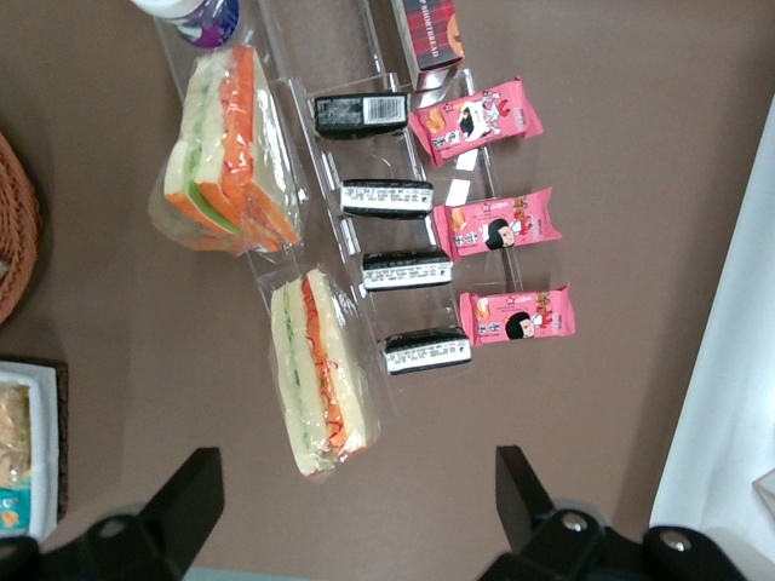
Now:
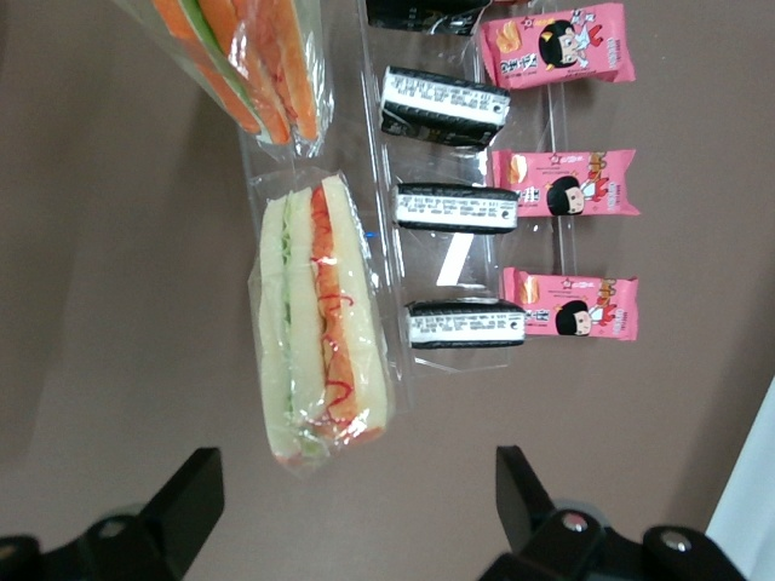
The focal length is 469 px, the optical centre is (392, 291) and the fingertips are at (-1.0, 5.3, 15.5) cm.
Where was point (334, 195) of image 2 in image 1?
[316, 284]
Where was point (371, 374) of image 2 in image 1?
[353, 412]
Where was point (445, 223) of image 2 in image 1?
[400, 285]
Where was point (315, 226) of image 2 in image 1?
[307, 311]
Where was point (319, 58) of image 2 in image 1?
[291, 197]
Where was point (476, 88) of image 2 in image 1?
[407, 187]
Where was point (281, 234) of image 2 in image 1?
[285, 319]
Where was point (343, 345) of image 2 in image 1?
[333, 397]
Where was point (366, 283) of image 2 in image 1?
[344, 348]
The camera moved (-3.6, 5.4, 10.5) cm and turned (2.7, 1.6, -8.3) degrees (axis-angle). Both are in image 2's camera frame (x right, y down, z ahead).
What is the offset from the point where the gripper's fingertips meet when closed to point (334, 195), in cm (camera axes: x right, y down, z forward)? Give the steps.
Match in image 1: (316, 284)
Lens distortion: small
With the camera's turn undone = (316, 284) rotated by (-2.7, -1.6, 8.3) degrees = (303, 294)
Shift in y = 294 - 195 = 99 px
Pixels from centre = 294 - 291 = 3 px
Depth = (focal length × move down - pixels from centre × move ahead) / shift = (469 × 5.4 - 3 × 10.5) / 99 = (2532.6 - 31.5) / 99 = 2501.1 / 99 = 25.3 cm
Right of the camera = (x - centre x) × depth / focal length = (334 - 392) × 25.3 / 469 = -3.1 cm
Down from the camera = (y - centre y) × depth / focal length = (195 - 291) × 25.3 / 469 = -5.2 cm
From the fingertips = (right, down, depth) - fingertips = (-3.1, -5.2, 25.3) - (-1.0, 5.3, 15.5) = (-2.1, -10.5, 9.8) cm
Between the fingers? no
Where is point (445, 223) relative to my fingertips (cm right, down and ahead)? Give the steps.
Match in image 1: (400, 285)
Lens distortion: small
With the camera's turn undone = (400, 285) rotated by (-2.7, -1.6, 8.3) degrees = (386, 307)
Shift in y = 307 - 223 = 84 px
Pixels from centre = 307 - 291 = 16 px
Depth = (focal length × move down - pixels from centre × move ahead) / shift = (469 × 5.4 - 16 × 10.5) / 84 = (2532.6 - 168) / 84 = 2364.6 / 84 = 28.1 cm
Right of the camera = (x - centre x) × depth / focal length = (445 - 392) × 28.1 / 469 = 3.2 cm
Down from the camera = (y - centre y) × depth / focal length = (223 - 291) × 28.1 / 469 = -4.1 cm
From the fingertips = (right, down, depth) - fingertips = (3.2, -4.1, 28.1) - (-1.0, 5.3, 15.5) = (4.2, -9.4, 12.6) cm
Between the fingers? no
